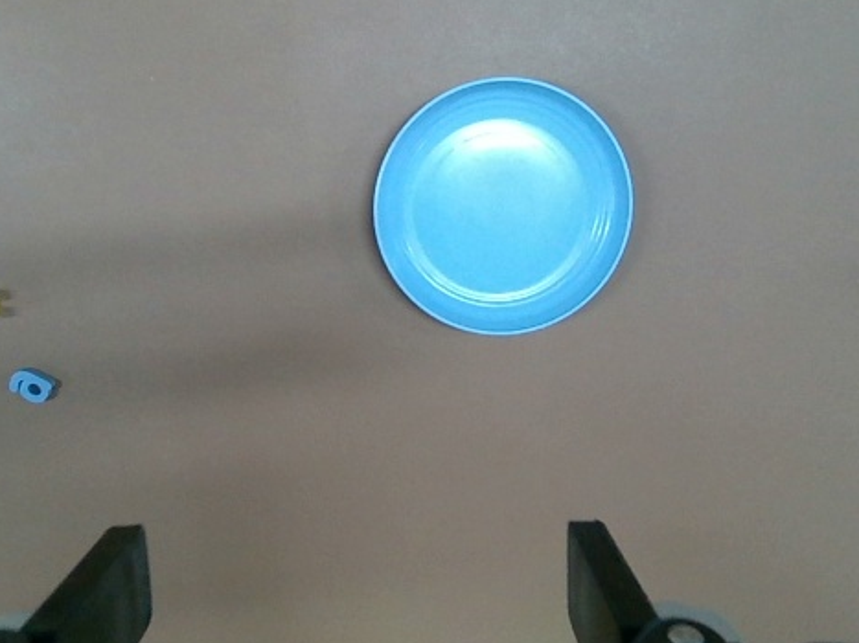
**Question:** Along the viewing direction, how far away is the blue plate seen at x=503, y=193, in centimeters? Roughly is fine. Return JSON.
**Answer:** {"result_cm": 56}

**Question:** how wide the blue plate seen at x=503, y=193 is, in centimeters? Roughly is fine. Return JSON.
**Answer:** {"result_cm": 20}

